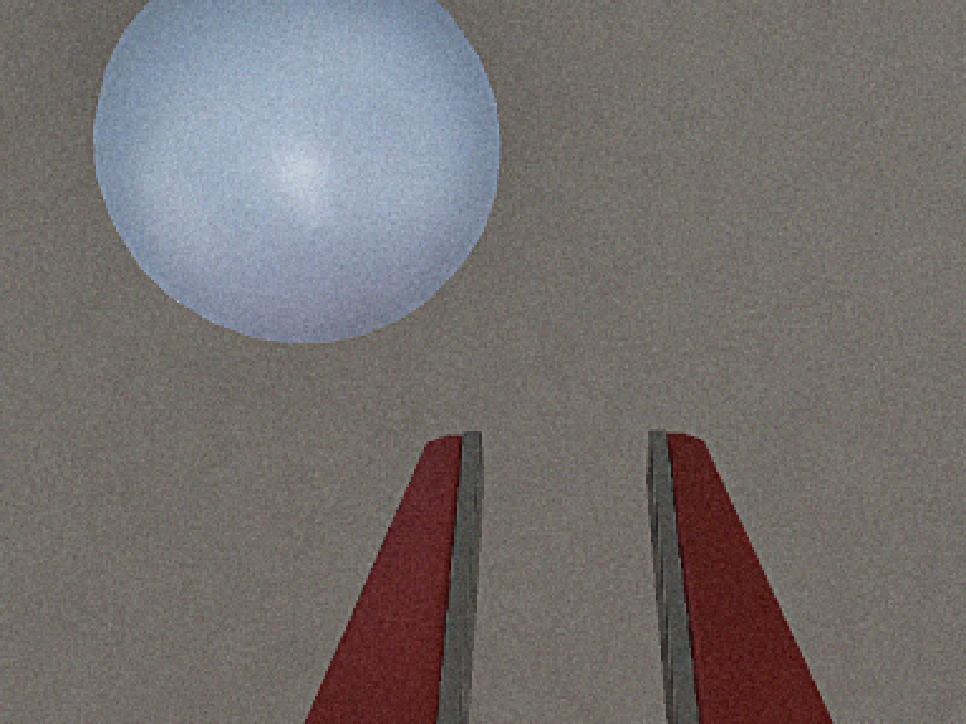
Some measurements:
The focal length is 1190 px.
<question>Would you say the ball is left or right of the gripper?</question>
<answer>left</answer>
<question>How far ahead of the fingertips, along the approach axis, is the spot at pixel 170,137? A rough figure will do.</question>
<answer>5 millimetres</answer>
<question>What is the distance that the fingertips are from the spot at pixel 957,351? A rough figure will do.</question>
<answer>93 millimetres</answer>
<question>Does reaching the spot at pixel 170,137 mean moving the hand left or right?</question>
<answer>left</answer>
